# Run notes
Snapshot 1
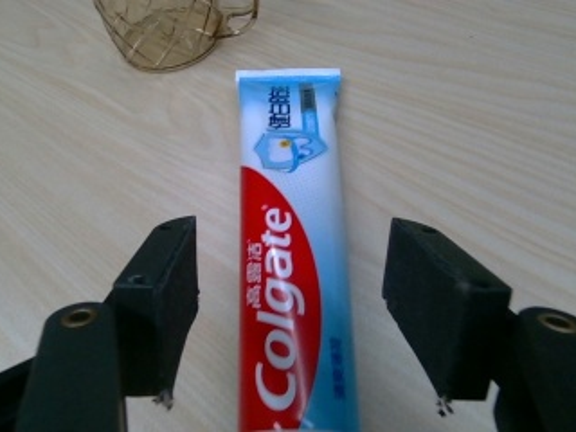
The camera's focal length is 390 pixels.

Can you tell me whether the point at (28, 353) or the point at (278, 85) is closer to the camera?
The point at (28, 353)
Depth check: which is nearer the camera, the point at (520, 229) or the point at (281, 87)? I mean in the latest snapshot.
The point at (520, 229)
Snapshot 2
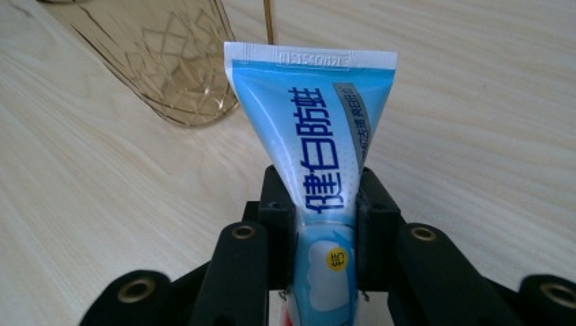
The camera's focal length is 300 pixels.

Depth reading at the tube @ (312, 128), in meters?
0.089 metres
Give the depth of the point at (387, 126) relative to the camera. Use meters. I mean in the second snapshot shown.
0.182 metres
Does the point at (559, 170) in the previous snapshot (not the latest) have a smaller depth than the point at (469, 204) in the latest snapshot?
No
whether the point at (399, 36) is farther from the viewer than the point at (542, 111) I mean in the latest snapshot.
Yes
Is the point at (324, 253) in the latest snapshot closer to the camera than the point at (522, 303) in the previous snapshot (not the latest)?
Yes
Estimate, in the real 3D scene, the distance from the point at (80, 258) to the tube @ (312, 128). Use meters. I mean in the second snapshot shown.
0.175 metres
